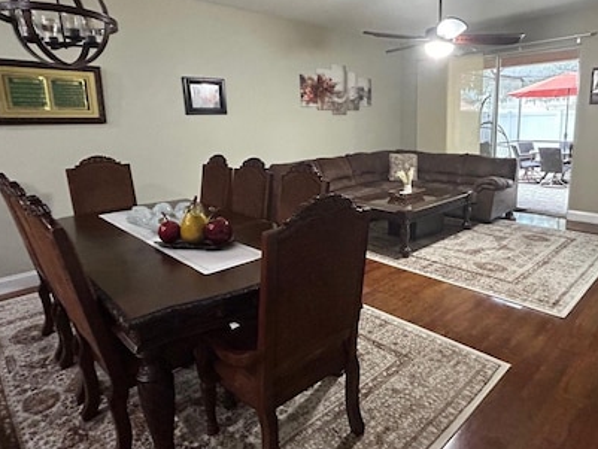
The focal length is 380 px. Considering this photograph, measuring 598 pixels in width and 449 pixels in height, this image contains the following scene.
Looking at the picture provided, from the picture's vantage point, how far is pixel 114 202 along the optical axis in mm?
3250

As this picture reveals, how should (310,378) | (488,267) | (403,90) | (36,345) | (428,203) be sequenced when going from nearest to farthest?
1. (310,378)
2. (36,345)
3. (488,267)
4. (428,203)
5. (403,90)

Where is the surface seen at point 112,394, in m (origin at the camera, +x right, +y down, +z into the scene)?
(-0.67, 0.63, 1.63)

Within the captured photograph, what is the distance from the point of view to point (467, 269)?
328cm

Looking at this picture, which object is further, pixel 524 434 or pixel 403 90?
pixel 403 90

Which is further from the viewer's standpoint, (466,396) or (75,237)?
(75,237)

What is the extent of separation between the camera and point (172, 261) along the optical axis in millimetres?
1843

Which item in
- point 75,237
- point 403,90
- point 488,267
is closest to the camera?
point 75,237

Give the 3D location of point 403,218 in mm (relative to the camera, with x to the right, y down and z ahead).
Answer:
(1047, -63, 3611)

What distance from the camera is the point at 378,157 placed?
586 centimetres

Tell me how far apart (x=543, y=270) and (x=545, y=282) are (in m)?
0.27

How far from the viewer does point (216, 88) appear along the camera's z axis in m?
4.38

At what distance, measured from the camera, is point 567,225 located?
430 cm

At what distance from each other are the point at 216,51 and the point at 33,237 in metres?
3.17

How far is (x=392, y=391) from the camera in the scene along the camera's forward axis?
1972 millimetres

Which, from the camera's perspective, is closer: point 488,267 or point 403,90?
point 488,267

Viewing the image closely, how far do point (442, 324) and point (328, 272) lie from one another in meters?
1.54

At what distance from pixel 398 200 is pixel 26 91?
3.41 m

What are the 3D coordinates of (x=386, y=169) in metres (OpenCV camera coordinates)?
(1.46, -0.90, 5.96)

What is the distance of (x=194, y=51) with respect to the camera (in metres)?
4.17

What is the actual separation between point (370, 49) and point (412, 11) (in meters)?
1.57

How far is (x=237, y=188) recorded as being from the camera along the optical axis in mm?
2981

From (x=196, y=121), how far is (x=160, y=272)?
9.79ft
